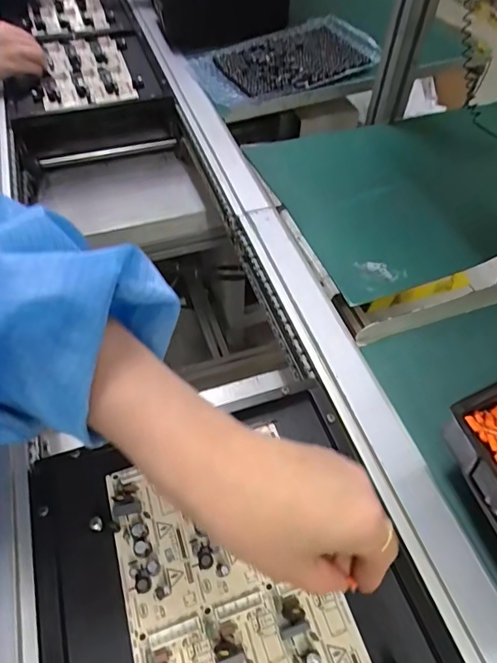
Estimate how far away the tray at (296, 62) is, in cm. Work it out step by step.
Edges: (204, 91), (377, 44)
True span ≈ 30.5 cm
Span in pixels = sqrt((377 - 204)^2 + (91 - 44)^2) = 179 px
Focal length ≈ 450 px
Depth = focal length * true span / span in pixels = 450 * 30.5 / 179 = 76.7 cm
